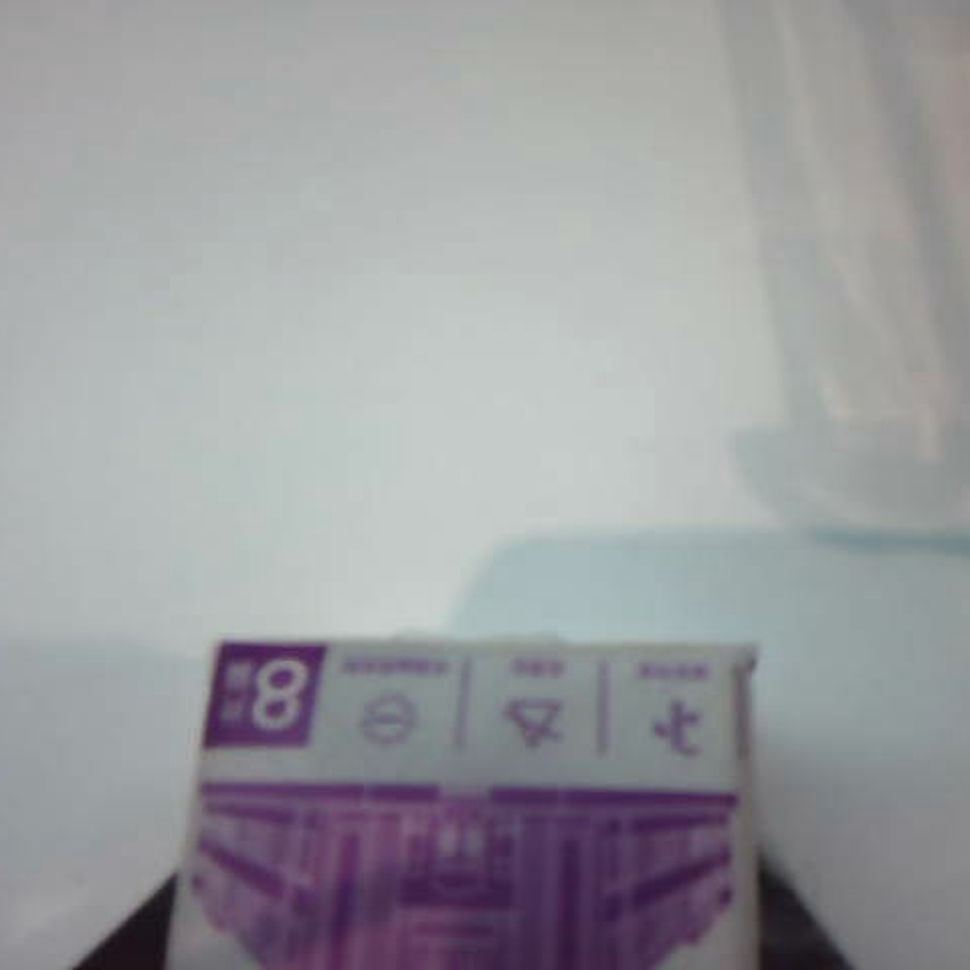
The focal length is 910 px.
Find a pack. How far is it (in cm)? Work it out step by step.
Location: (471, 799)
Opposite edges: (192, 804), (752, 804)
Span in the image = 752 - 192 = 560 px
Physical span: about 5.0 cm
Distance = focal length * physical span / span in the image = 910 * 5.0 / 560 = 8.1 cm
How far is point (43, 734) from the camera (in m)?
0.115
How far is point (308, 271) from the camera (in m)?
0.139
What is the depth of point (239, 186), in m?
0.145
